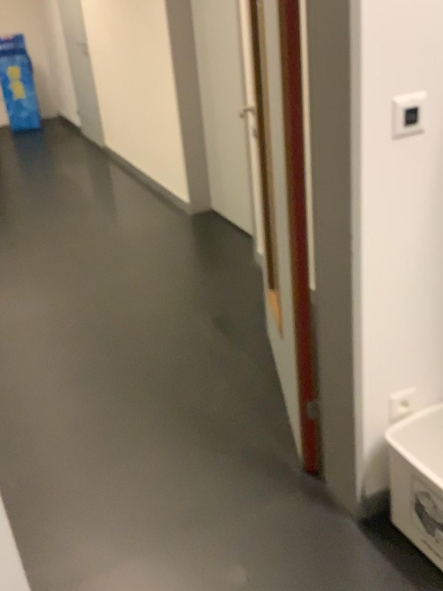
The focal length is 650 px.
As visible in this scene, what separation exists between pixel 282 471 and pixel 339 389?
49 cm

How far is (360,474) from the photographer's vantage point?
187 centimetres

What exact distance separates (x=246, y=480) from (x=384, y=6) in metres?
1.43

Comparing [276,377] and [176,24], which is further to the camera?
[176,24]

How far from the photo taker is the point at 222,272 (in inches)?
140

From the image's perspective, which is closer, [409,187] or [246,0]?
[409,187]

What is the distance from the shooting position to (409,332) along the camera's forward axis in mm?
1794

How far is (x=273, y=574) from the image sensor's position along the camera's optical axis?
1778mm

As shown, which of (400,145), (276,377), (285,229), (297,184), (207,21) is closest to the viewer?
(400,145)

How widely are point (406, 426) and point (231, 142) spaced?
2.49 metres

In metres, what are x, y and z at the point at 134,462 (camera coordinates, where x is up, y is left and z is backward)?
(-0.56, 0.30, -2.23)

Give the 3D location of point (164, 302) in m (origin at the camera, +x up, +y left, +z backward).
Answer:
(-0.03, 0.29, -3.28)

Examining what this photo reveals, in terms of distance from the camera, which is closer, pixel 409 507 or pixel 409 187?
pixel 409 187

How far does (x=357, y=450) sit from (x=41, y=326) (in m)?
1.84

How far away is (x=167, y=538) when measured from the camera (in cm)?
192

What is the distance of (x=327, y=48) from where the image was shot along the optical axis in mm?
1412

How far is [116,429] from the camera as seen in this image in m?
2.40

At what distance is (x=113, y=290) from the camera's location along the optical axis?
11.3 feet

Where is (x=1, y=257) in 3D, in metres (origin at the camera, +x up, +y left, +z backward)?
(0.24, 1.36, -4.01)

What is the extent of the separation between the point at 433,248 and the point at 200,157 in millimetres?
2809

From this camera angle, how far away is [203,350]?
284 centimetres

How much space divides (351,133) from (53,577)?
4.65ft

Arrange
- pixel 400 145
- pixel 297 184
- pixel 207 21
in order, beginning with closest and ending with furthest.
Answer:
pixel 400 145
pixel 297 184
pixel 207 21
